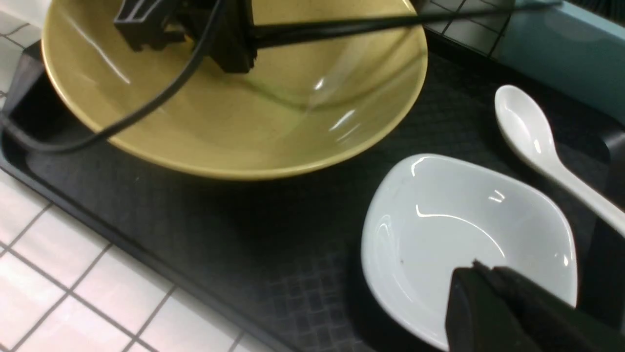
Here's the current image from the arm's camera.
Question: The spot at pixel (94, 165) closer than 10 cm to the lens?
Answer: no

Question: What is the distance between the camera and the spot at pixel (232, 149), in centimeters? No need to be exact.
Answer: Its depth is about 31 cm.

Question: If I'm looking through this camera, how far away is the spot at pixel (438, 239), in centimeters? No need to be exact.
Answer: 30 cm.

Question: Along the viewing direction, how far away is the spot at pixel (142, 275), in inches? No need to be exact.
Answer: It's 11 in away.

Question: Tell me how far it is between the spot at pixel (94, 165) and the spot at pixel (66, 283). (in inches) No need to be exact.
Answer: It's about 3 in.

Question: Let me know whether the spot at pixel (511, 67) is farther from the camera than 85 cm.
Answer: no

